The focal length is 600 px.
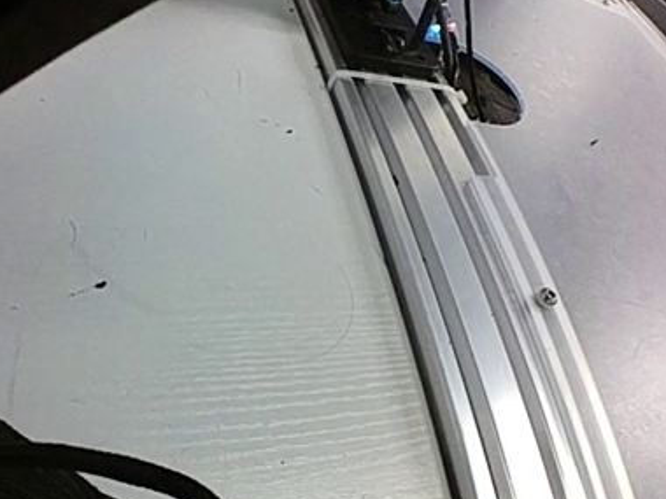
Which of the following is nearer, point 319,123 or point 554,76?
point 319,123

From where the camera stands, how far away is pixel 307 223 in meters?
0.29

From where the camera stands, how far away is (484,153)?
0.36 m

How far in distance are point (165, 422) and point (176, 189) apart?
0.12 m

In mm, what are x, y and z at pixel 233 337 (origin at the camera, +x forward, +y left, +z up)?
(240, 40, -36)

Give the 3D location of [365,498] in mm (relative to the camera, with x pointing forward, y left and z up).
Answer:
(216, -15, -95)

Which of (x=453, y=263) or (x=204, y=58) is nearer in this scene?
(x=453, y=263)

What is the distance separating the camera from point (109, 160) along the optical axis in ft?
0.90

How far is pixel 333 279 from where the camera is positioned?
0.28 meters

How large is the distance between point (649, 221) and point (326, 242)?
253mm

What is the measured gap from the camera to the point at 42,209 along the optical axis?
0.803 ft

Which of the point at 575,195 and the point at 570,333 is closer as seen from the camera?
the point at 570,333

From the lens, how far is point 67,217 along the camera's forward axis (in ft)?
0.81

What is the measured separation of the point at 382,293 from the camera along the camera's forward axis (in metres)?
0.28

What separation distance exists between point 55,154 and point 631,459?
319 millimetres

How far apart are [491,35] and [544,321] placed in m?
0.30

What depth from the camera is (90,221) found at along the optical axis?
0.820ft
